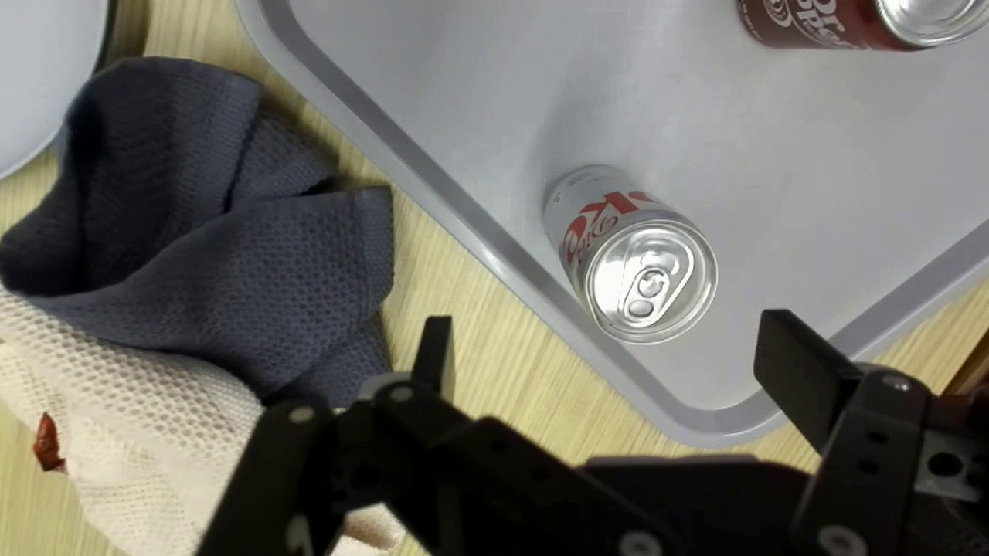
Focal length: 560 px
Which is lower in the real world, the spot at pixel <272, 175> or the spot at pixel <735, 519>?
It's the spot at pixel <272, 175>.
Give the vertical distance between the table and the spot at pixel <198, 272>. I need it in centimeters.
Its height is 4.5 cm.
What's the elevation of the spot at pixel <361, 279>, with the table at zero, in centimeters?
Its height is 2.8 cm.
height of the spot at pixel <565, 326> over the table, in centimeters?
Its height is 1.6 cm.
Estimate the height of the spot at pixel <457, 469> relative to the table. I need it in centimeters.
Its height is 23.6 cm.
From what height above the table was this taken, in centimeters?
The camera is at 30.8 cm.
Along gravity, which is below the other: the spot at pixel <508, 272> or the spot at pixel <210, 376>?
It's the spot at pixel <508, 272>.
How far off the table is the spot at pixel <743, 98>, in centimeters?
Its height is 0.0 cm.
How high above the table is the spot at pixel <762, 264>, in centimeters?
Its height is 0.0 cm.
